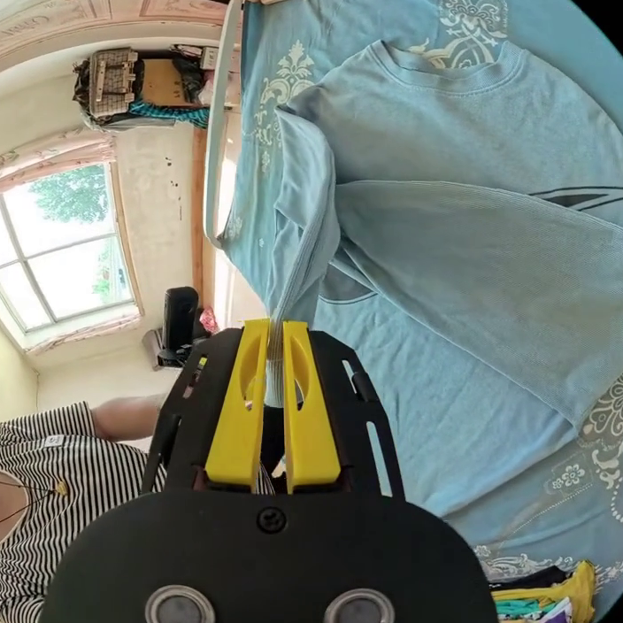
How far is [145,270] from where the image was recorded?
2.778 meters

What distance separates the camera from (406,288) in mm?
357

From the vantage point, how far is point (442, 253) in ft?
0.988

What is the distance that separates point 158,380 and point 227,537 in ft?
14.284

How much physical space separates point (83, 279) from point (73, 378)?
1.733 metres

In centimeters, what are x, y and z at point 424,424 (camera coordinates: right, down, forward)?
(19.8, 18.6, 37.6)

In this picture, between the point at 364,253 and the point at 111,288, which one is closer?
the point at 364,253

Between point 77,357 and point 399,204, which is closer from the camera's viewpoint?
point 399,204

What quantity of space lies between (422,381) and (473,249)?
0.213m

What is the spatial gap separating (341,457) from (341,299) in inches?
16.73

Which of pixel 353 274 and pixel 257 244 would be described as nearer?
pixel 353 274

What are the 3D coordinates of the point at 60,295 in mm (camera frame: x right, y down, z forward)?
(-3501, -311, 2313)

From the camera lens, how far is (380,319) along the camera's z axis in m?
0.416

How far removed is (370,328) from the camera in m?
0.439

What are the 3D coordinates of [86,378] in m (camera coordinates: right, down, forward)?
(-3.620, 1.048, 2.814)

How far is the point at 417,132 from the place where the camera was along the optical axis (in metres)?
0.274

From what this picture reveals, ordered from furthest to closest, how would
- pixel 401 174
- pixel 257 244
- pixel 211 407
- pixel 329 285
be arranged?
pixel 257 244 → pixel 329 285 → pixel 401 174 → pixel 211 407

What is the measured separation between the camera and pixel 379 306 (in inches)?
16.27

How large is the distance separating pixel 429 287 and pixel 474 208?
4.79 inches

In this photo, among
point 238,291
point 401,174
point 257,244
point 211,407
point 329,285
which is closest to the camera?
point 211,407

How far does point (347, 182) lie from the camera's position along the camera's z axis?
0.384m

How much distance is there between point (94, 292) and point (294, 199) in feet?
12.445

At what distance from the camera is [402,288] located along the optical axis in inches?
14.25
